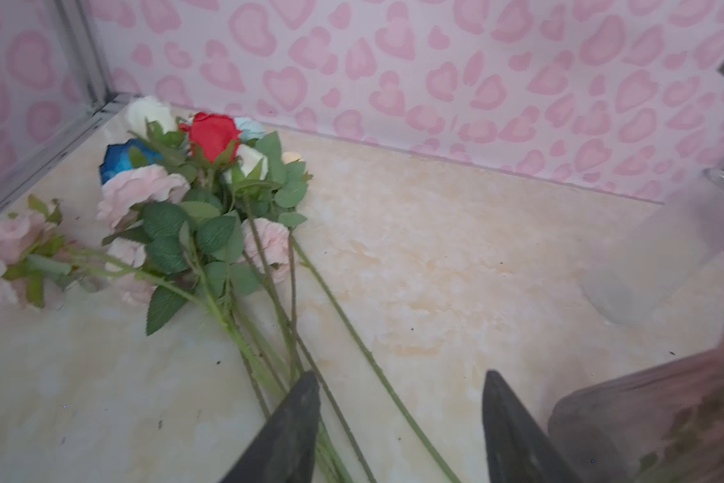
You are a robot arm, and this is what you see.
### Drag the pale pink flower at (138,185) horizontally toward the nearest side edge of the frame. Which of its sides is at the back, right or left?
Right

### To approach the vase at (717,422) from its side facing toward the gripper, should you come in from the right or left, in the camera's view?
Left

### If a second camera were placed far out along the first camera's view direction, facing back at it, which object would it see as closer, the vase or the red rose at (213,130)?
The red rose

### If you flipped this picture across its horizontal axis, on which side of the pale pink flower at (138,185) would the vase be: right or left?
Right

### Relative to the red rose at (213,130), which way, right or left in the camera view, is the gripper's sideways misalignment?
Right

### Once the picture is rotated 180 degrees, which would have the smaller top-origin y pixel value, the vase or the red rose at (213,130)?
The vase

